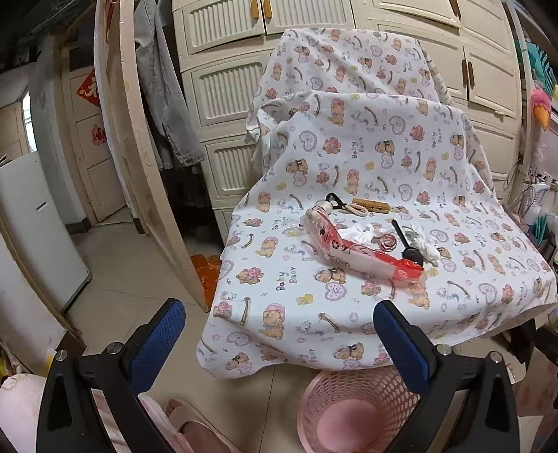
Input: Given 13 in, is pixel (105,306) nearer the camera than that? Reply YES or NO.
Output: NO
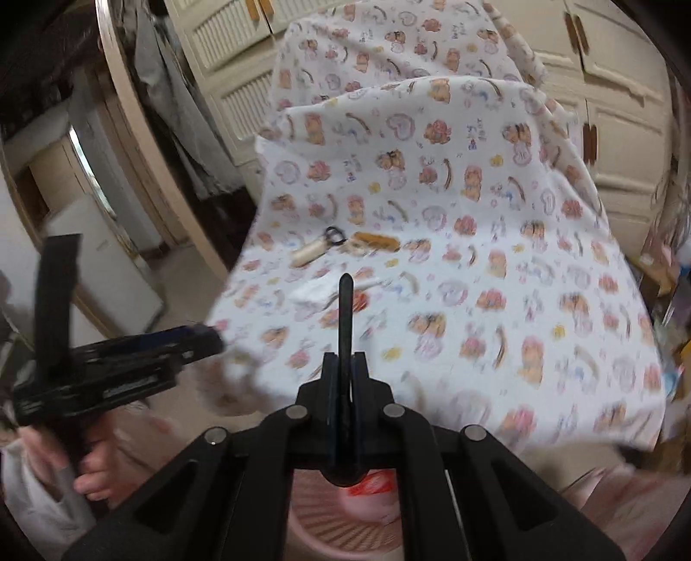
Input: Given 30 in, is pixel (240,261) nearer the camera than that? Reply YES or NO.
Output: YES
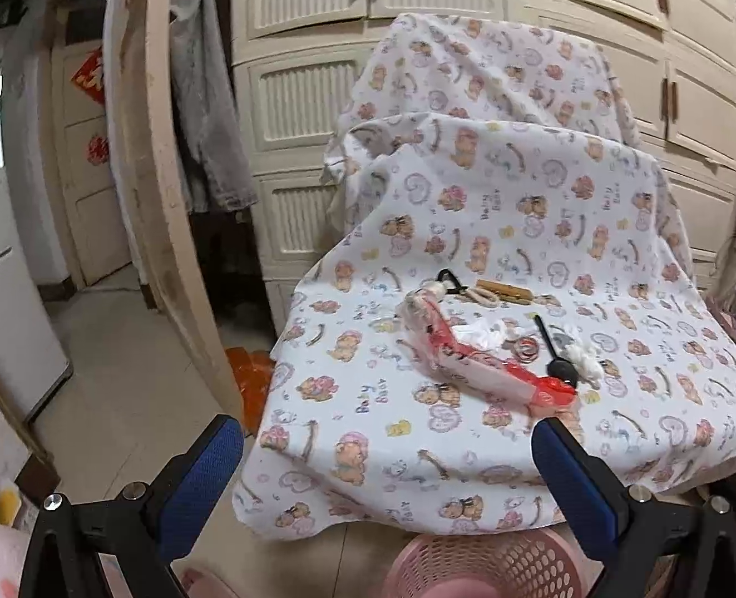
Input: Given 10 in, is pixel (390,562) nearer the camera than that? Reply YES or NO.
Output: NO
